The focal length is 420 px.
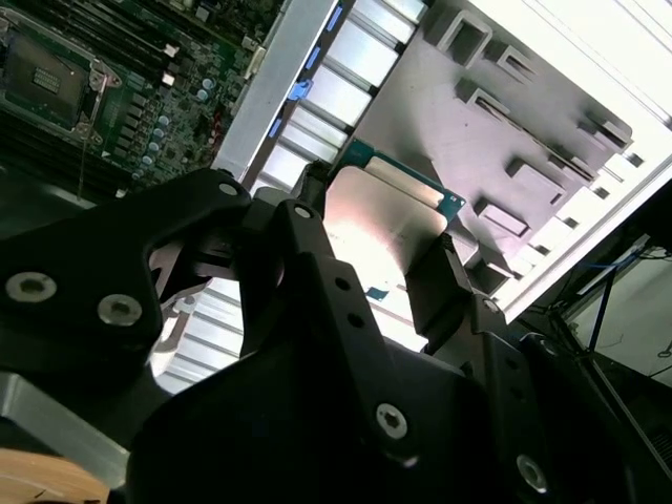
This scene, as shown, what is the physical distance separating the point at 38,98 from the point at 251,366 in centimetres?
37.1

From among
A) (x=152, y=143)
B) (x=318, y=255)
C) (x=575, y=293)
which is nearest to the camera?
(x=318, y=255)

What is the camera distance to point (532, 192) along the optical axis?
15.47 inches

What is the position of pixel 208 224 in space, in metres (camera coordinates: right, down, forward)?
(-0.031, -0.006, 0.100)

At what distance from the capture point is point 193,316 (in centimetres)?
49.3

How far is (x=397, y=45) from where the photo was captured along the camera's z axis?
33.4 centimetres

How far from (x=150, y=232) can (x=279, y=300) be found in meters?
0.031

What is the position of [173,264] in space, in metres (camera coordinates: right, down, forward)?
(-0.038, 0.003, 0.097)

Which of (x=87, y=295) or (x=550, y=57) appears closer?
(x=87, y=295)

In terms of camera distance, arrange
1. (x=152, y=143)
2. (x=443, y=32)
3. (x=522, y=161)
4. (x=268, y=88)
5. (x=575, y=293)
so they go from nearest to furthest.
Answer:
(x=268, y=88) < (x=443, y=32) < (x=152, y=143) < (x=522, y=161) < (x=575, y=293)

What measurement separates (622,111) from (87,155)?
0.470m

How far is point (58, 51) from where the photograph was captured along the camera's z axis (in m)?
0.314

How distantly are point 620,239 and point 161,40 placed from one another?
1465 mm

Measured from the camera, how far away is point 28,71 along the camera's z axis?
1.053 ft

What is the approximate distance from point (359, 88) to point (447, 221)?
0.770 feet

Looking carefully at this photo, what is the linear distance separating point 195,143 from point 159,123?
0.106 ft

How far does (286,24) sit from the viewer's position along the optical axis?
6.94 inches

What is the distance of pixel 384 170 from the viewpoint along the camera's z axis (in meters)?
0.150

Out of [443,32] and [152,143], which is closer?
[443,32]

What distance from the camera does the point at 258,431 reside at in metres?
0.062

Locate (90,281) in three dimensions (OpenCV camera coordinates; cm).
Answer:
(-4.0, 0.5, 6.8)

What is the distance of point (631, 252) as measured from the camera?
45.52 inches

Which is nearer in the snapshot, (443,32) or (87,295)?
(87,295)
